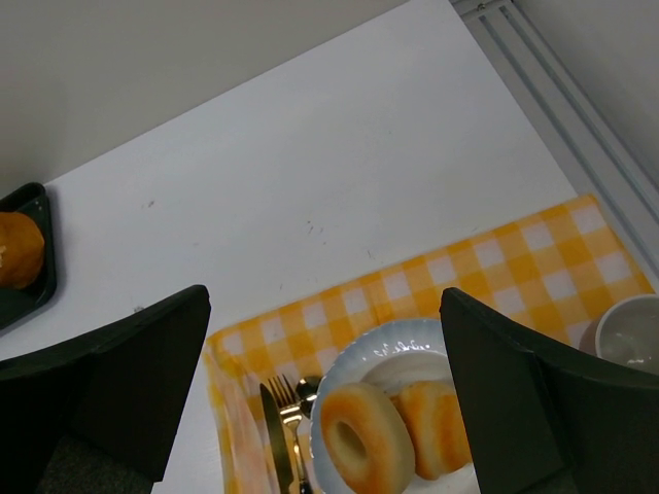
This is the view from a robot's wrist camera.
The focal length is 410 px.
I want to know the distance between the gripper fingertips and the white plate at pixel (399, 354). Report lengths in cm. No need to be exact.
I'd put it at 27 centimeters.
Compared with the jaws, is the bread at pixel (367, 439) on the left or the right?
I'm going with right.
L/R offset to the white cup at pixel (623, 339) from the tips in cm? No need to be exact.
About 26 centimeters right.
Still short of the white cup at pixel (623, 339) after the jaws advance 14 centimeters straight ahead?
no
